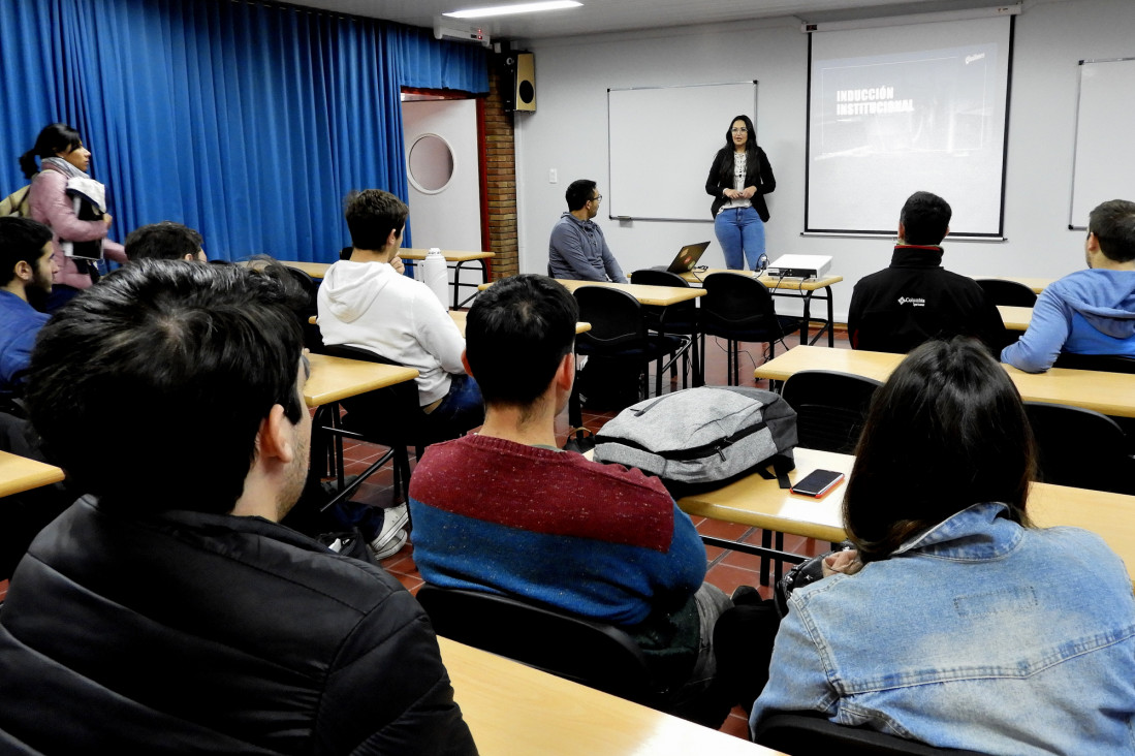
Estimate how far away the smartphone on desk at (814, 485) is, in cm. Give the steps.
Edges: (791, 492), (843, 474)
Real size ~ 12.4 cm
Size in pixels = sqrt((843 - 791)**2 + (492 - 474)**2) = 55 px
Focal length ~ 900 px
Distance = focal length * real size / size in pixels = 900 * 12.4 / 55 = 202.9 cm
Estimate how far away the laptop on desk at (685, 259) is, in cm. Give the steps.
Edges: (665, 270), (710, 242)
Real size ~ 33.4 cm
Size in pixels = sqrt((710 - 665)**2 + (270 - 242)**2) = 53 px
Distance = focal length * real size / size in pixels = 900 * 33.4 / 53 = 567.2 cm
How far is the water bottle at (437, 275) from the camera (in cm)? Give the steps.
Edges: (440, 249), (445, 310)
Real size ~ 33.9 cm
Size in pixels = sqrt((445 - 440)**2 + (310 - 249)**2) = 61 px
Distance = focal length * real size / size in pixels = 900 * 33.9 / 61 = 500.2 cm
